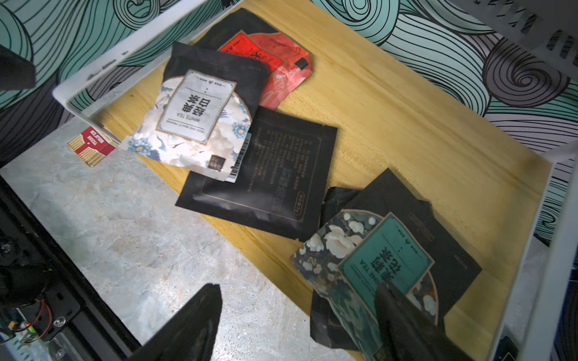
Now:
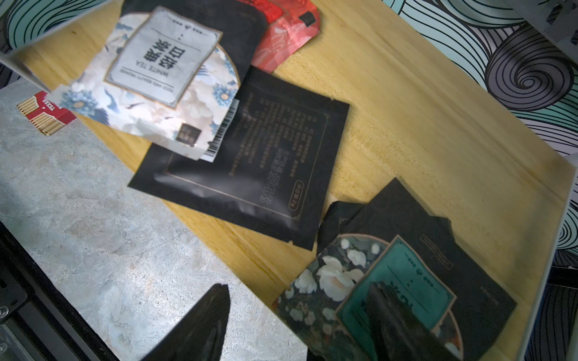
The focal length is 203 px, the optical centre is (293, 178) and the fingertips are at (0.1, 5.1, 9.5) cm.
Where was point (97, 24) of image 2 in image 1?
[147, 87]
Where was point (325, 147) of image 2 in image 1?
[320, 163]
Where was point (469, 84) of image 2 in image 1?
[447, 100]
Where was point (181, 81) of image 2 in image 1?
[209, 124]
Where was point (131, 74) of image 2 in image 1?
[174, 123]
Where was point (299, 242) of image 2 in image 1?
[303, 238]
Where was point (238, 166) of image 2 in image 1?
[254, 184]
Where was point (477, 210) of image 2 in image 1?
[455, 207]
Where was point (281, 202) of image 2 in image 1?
[288, 209]
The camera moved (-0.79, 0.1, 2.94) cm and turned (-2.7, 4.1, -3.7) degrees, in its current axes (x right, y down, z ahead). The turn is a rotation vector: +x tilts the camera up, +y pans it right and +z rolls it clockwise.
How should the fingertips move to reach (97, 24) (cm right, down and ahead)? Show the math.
Same point in image 1: (147, 87)
Lens distortion: small
With the camera's turn undone = (147, 87) rotated by (2.7, -4.1, 3.7) degrees = (127, 59)
Disparity in y = 59 - 24 = 35 px
Pixels from centre = 59 - 178 = -119 px
Depth = (focal length · move down - pixels from centre · move ahead) / disparity = (203 · 0.1 - (-119) · 2.94) / 35 = (20.3 - (-349.86)) / 35 = 370.16 / 35 = 10.6 cm
Right of the camera ≈ -10.3 cm
Down from the camera ≈ -7.5 cm
From the fingertips = (right, down, depth) - fingertips = (-10.3, -7.5, 10.6) - (0.1, 5.1, 9.5) = (-10.4, -12.6, 1.1) cm
Between the fingers? no
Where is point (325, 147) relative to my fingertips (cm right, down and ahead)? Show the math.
Same point in image 1: (320, 163)
Lens distortion: small
With the camera's turn undone = (320, 163) rotated by (2.7, -4.1, 3.7) degrees = (307, 155)
Disparity in x = 307 - 325 = -18 px
Pixels from centre = 307 - 293 = 14 px
Depth = (focal length · move right - pixels from centre · move ahead) / disparity = (203 · (-0.79) - 14 · 2.94) / (-18) = (-160.37 - 41.16) / (-18) = -201.53 / (-18) = 11.2 cm
Right of the camera = (x - centre x) · depth / focal length = (325 - 293) · 11.2 / 203 = 1.8 cm
Down from the camera = (y - centre y) · depth / focal length = (147 - 178) · 11.2 / 203 = -1.7 cm
From the fingertips = (right, down, depth) - fingertips = (1.8, -1.7, 11.2) - (0.1, 5.1, 9.5) = (1.7, -6.8, 1.7) cm
Between the fingers? no
